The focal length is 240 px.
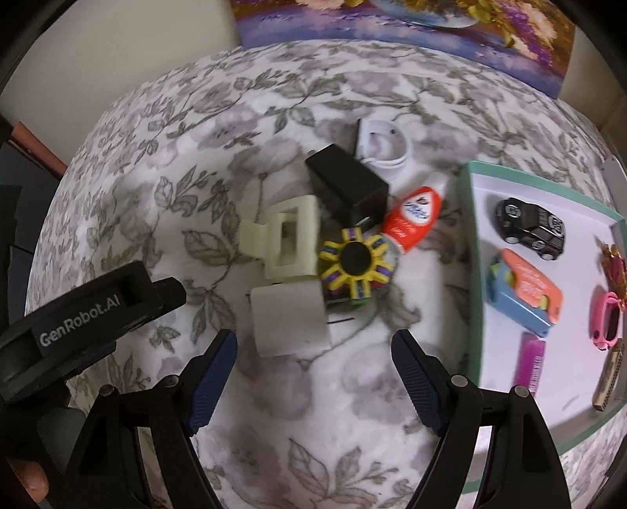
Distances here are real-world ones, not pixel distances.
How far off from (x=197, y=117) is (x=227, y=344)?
0.937ft

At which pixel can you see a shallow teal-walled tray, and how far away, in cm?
(475, 251), 12.2 cm

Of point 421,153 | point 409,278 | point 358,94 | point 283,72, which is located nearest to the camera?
point 409,278

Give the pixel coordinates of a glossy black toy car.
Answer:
(531, 229)

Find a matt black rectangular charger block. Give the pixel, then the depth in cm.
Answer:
(347, 186), 13.0 cm

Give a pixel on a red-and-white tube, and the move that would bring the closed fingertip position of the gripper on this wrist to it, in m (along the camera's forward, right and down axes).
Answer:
(413, 217), offset (0.011, 0.063, -0.069)

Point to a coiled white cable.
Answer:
[386,145]

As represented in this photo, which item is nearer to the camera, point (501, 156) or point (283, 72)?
point (501, 156)

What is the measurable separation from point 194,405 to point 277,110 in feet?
0.839

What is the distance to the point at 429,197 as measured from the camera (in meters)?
0.142

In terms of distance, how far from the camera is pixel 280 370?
5.82 inches

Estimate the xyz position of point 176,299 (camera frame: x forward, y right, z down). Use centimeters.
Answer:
(12.4, -8.0, 1.8)

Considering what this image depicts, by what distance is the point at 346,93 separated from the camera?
203 millimetres

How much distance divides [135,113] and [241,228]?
1.419ft

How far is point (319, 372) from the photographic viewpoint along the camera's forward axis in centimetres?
14.4

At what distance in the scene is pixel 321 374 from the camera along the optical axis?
143 millimetres

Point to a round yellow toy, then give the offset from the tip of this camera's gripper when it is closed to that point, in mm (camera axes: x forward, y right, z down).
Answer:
(354, 260), offset (-12, 20, -41)

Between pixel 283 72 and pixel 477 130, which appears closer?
pixel 477 130

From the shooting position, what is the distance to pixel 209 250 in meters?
0.179

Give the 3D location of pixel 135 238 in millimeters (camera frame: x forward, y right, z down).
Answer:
(199, -183, -32)

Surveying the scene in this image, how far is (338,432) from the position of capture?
131mm

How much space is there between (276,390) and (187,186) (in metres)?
0.197

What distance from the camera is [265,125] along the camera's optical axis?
0.678 ft
